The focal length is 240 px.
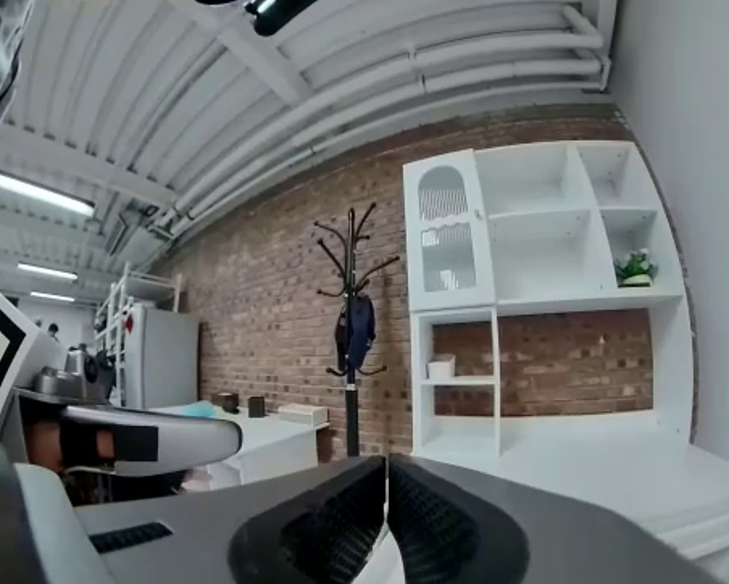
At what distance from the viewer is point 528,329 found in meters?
0.928

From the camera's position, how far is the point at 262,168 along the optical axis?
1821mm

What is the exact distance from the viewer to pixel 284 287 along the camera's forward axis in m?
1.686

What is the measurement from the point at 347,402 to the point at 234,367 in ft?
4.354

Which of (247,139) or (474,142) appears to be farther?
(247,139)

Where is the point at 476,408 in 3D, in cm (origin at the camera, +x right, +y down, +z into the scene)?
(50.8, 52.1, 94.2)

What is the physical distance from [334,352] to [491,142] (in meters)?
1.544

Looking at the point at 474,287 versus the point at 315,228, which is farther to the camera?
the point at 315,228

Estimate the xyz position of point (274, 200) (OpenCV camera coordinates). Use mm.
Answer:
(-750, -776, 1991)

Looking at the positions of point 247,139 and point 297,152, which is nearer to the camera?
point 297,152

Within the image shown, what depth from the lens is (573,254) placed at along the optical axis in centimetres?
85.0

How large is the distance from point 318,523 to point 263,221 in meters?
2.213

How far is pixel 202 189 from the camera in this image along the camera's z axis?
192.9 centimetres

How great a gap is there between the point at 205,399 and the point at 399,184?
2.373 m

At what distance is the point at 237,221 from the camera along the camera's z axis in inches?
86.56

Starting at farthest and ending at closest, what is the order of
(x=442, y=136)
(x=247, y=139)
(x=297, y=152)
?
(x=247, y=139) > (x=297, y=152) > (x=442, y=136)

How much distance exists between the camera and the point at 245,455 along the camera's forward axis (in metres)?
0.787

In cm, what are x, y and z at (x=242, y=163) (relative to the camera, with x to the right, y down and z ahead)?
(-99.3, -106.7, 184.2)

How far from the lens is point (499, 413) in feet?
2.120

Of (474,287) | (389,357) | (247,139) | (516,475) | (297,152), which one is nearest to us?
(516,475)

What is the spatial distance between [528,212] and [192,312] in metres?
2.891

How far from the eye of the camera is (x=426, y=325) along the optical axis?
37.92 inches

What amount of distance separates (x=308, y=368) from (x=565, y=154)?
1731 mm
